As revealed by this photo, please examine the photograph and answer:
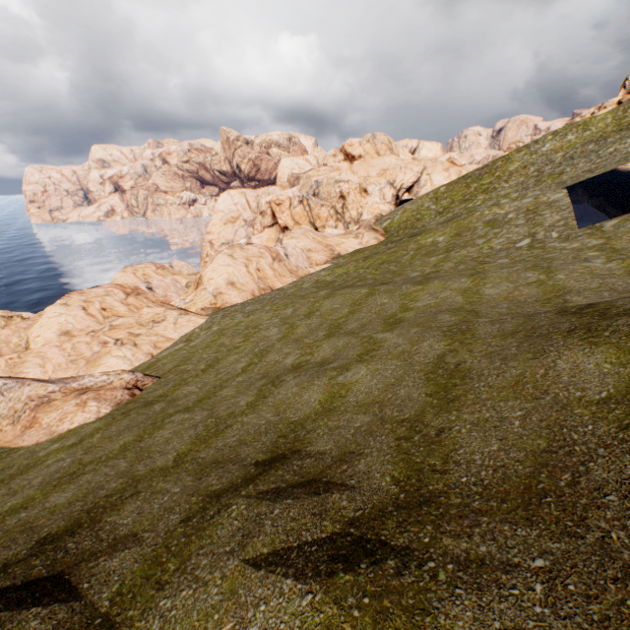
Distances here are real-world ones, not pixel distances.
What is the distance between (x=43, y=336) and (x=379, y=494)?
3229 cm

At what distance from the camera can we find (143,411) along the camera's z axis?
13.5 metres

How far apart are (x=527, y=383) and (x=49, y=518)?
35.6 ft

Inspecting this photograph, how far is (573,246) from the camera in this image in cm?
1927

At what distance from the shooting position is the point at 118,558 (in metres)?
5.14

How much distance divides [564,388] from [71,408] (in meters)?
18.5

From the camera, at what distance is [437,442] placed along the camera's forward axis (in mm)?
5828

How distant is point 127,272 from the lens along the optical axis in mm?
52219

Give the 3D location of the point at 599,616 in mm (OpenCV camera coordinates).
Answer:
(2279, 2413, 2520)

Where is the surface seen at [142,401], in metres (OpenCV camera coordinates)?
(-8.27, 4.12, 15.08)

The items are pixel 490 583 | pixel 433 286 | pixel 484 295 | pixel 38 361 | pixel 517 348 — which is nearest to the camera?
pixel 490 583

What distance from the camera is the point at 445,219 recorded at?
164 ft

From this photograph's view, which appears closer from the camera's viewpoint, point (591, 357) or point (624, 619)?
point (624, 619)

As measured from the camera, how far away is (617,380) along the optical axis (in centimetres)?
529

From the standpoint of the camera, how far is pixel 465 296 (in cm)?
1565

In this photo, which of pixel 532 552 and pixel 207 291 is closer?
pixel 532 552

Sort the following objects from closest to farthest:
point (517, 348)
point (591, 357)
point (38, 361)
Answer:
point (591, 357) → point (517, 348) → point (38, 361)

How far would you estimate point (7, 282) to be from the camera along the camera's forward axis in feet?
252

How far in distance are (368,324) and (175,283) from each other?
33.5 metres

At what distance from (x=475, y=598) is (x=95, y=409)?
16457mm

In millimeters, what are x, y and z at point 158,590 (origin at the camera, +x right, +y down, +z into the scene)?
(-2074, 3658, 4188)

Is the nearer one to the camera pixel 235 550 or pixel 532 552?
pixel 532 552

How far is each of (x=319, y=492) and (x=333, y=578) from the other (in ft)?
5.94
